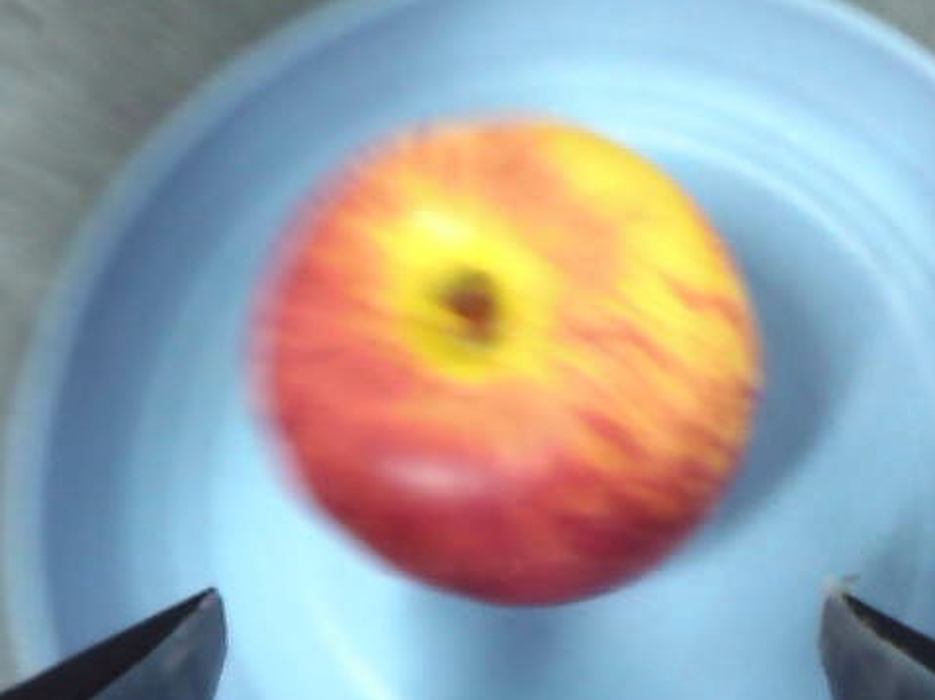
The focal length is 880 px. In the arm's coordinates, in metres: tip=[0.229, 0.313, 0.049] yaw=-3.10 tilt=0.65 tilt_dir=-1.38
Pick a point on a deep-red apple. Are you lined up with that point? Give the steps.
Deep-red apple: pixel (507, 358)
Where the gripper would land if it went straight down: (531, 612)
Offset right in the image ≈ 0.001 m
Offset up in the image ≈ 0.027 m
Image right, in the arm's axes = (cos(yaw), sin(yaw)) = (cos(-3.10), sin(-3.10)) = (-0.999, -0.042)
Image up, in the arm's axes = (-sin(yaw), cos(yaw)) = (0.042, -0.999)
Move = offset right · image right + offset up · image up = 0.001 · (-0.999, -0.042) + 0.027 · (0.042, -0.999) = (0.000, -0.027) m
New position = tip + move = (0.229, 0.313) + (0.000, -0.027) = (0.229, 0.286) m
Length of the move = √(0.000² + (-0.027)²) = 0.027 m
Lined up (within 0.02 m)? 0.027 ≥ 0.02, so no
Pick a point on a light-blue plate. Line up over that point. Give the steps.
Light-blue plate: pixel (928, 270)
Where the gripper would land if it went straight down: (531, 612)
Offset right in the image ≈ 0.074 m
Offset up in the image ≈ 0.067 m
Image right, in the arm's axes = (cos(yaw), sin(yaw)) = (cos(-3.10), sin(-3.10)) = (-0.999, -0.042)
Image up, in the arm's axes = (-sin(yaw), cos(yaw)) = (0.042, -0.999)
Move = offset right · image right + offset up · image up = 0.074 · (-0.999, -0.042) + 0.067 · (0.042, -0.999) = (-0.071, -0.070) m
New position = tip + move = (0.229, 0.313) + (-0.071, -0.070) = (0.158, 0.243) m
Length of the move = √((-0.071)² + (-0.070)²) = 0.100 m
Lined up to begin with (within 0.02 m)? 0.100 ≥ 0.02, so no
